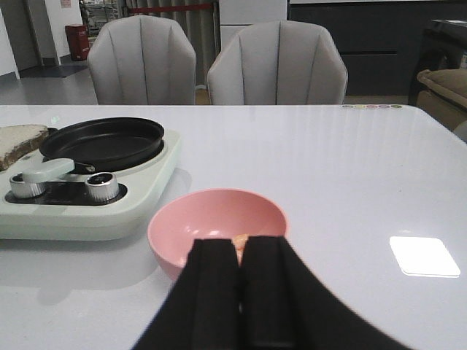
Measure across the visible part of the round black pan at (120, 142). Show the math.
Real size ≈ 15.3 cm
Opposite edges: (41, 152), (161, 138)
Size in the image = √((161 − 41)² + (152 − 138)²) = 121 px
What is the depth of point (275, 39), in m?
1.305
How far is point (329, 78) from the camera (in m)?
1.194
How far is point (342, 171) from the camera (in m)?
0.561
